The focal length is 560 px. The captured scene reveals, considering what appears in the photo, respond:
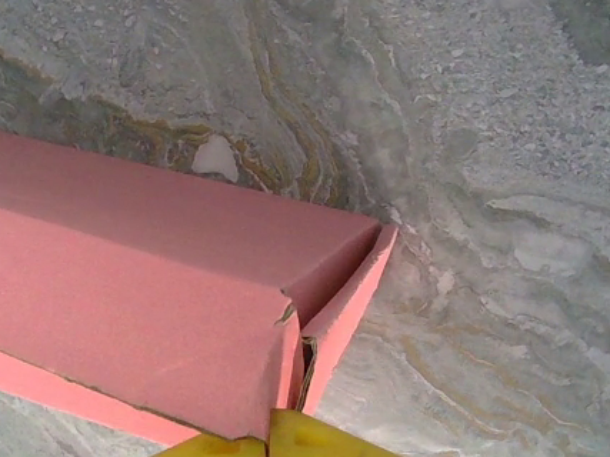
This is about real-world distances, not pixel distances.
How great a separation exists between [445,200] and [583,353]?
0.239 feet

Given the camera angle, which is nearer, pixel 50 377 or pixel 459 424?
pixel 50 377

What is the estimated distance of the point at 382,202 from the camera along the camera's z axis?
0.718ft

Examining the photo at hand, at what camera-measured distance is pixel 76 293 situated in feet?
0.36

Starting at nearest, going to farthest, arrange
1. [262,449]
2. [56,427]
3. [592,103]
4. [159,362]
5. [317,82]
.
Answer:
[262,449], [159,362], [592,103], [317,82], [56,427]

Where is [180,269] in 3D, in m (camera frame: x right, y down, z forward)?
(-0.025, 0.008, 0.111)

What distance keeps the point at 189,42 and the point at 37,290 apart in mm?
152

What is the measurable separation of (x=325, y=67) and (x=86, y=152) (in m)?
0.11

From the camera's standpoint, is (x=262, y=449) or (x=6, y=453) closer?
(x=262, y=449)

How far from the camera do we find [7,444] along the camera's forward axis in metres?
0.28

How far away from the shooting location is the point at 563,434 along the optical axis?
0.692ft

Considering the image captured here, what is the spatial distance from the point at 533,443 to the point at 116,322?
6.86 inches

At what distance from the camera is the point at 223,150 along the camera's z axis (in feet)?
0.77

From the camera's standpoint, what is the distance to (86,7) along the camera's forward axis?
24.2 cm

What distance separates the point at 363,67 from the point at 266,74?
0.128 ft

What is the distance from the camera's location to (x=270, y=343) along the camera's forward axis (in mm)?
101

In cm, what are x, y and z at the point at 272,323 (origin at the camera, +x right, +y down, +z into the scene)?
(-0.6, 1.8, 10.3)

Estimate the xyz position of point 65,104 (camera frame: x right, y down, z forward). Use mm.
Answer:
(-111, -57, 251)

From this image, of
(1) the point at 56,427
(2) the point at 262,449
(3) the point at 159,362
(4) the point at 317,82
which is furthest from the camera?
(1) the point at 56,427

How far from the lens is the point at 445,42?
20.7 centimetres

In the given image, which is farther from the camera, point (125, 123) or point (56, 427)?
point (56, 427)

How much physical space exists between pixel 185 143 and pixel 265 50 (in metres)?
0.05

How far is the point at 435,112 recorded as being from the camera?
0.21 meters
